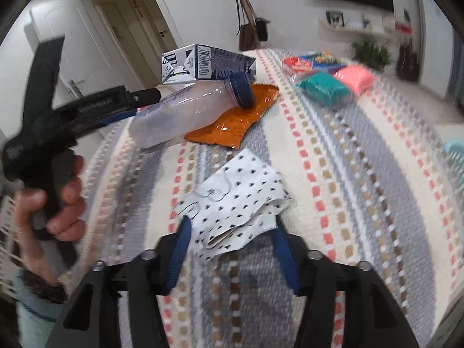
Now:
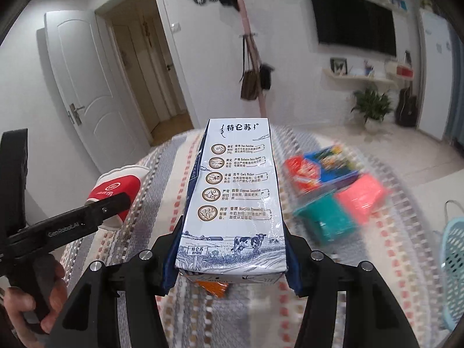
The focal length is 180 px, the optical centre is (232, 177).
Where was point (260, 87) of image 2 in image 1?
[257, 39]
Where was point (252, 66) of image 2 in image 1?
[248, 20]
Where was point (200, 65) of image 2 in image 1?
[195, 25]
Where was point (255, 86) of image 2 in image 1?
[252, 39]
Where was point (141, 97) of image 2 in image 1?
[138, 65]
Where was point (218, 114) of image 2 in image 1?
hidden
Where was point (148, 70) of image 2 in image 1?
[142, 40]
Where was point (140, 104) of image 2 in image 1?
[137, 72]
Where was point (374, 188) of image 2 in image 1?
[361, 72]
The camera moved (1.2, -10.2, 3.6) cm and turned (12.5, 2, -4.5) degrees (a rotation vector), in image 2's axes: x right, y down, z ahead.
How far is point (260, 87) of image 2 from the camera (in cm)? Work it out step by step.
Same point in image 1: (257, 39)
Lens distortion: too large to triangulate
Estimated depth ≈ 126.4 cm
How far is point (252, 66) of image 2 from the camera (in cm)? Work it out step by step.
Same point in image 1: (248, 20)
Lens distortion: too large to triangulate
Estimated depth ≈ 122.2 cm
